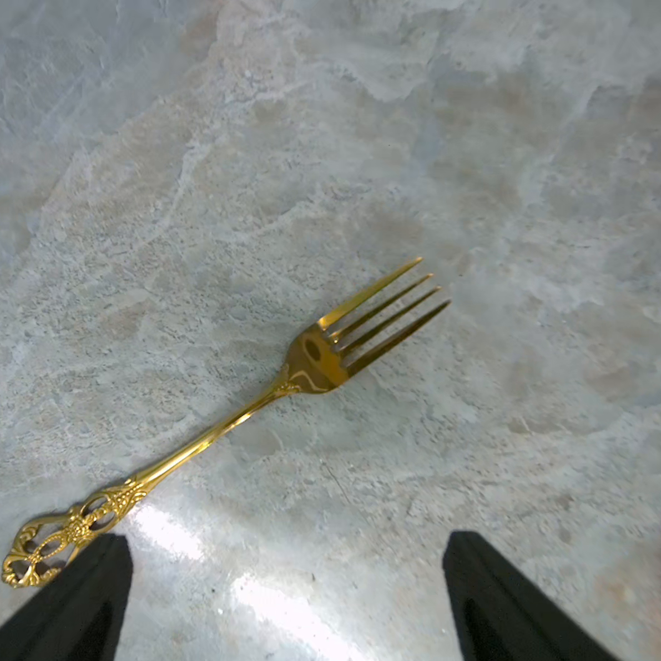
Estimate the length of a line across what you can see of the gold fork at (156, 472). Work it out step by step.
Actual size: about 17.3 cm
Edge pixels: (3, 579), (353, 335)
Size in the image = sqrt((353 - 3)^2 + (579 - 335)^2) = 427 px
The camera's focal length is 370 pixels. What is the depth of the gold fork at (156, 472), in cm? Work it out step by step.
Depth = focal length * actual size / size in the image = 370 * 17.3 / 427 = 15.0 cm
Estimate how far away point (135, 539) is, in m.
0.156
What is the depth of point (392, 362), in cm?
15.8
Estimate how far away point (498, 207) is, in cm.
16.1
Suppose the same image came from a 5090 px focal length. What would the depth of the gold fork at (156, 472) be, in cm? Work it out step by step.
Depth = focal length * actual size / size in the image = 5090 * 17.3 / 427 = 206.2 cm
